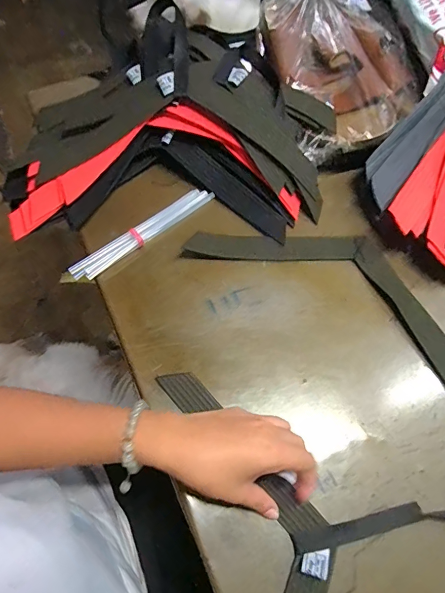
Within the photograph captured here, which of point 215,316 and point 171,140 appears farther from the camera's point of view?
point 171,140

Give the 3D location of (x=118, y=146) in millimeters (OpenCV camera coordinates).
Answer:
(-121, -172, 461)

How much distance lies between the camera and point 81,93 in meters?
0.569

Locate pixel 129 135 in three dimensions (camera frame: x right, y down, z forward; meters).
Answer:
(-0.108, -0.184, 0.462)

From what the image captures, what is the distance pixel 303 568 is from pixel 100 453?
19.3 centimetres

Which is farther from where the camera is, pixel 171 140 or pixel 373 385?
pixel 171 140

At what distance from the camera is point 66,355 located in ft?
3.283

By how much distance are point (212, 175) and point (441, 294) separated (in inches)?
11.82

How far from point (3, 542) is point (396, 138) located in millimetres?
529

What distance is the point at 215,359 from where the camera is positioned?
401 millimetres

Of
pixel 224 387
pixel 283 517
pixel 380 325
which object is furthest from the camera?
pixel 380 325

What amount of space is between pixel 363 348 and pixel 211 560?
0.837ft

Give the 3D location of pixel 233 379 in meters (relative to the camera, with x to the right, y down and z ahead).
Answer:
(0.010, 0.085, 0.393)

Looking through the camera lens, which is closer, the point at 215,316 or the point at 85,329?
the point at 215,316

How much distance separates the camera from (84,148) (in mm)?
476

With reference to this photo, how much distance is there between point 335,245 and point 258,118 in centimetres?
17.8

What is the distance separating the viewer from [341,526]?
0.336 meters

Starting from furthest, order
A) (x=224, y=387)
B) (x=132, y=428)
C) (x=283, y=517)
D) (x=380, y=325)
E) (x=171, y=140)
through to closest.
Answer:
1. (x=171, y=140)
2. (x=380, y=325)
3. (x=224, y=387)
4. (x=283, y=517)
5. (x=132, y=428)

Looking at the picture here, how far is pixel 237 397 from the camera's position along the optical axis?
0.384 metres

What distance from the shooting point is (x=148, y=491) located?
0.463 meters

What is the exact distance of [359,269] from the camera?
465mm

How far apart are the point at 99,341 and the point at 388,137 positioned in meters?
0.926

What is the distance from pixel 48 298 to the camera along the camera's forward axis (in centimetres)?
120.5
